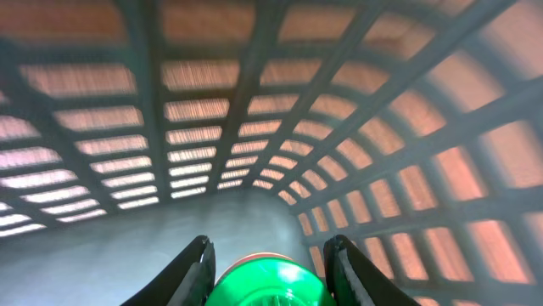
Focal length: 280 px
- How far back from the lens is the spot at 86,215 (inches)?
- 7.5 in
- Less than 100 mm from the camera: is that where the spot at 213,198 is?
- no
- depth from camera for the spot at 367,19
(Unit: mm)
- 98 mm
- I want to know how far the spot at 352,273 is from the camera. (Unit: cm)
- 6.9 cm
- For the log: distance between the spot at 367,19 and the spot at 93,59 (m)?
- 0.091 m
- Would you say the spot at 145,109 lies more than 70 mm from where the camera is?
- yes
